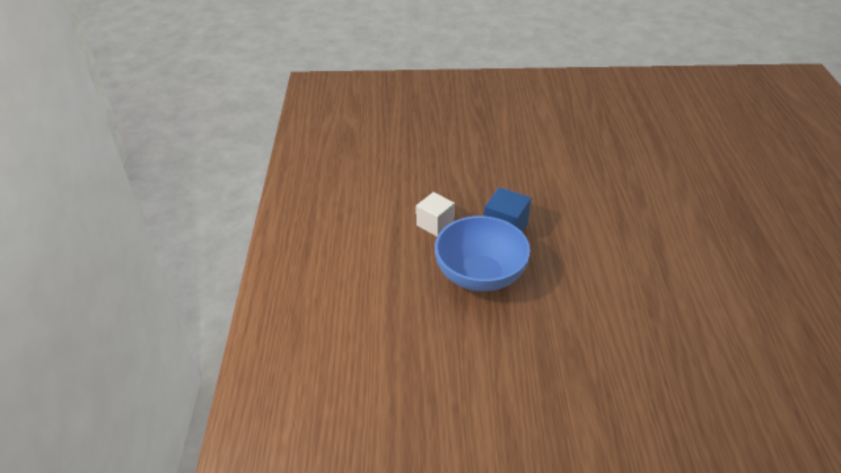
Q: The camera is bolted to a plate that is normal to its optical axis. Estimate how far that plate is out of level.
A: 48 deg.
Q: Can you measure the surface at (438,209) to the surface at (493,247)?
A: 3 inches.
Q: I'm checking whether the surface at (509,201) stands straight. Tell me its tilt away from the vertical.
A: 90 deg.
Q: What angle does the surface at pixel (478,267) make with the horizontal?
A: 0 deg.
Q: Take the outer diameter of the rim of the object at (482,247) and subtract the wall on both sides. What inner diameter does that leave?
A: 3 inches.
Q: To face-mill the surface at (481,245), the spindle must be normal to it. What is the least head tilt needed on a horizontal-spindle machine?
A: 52 deg.
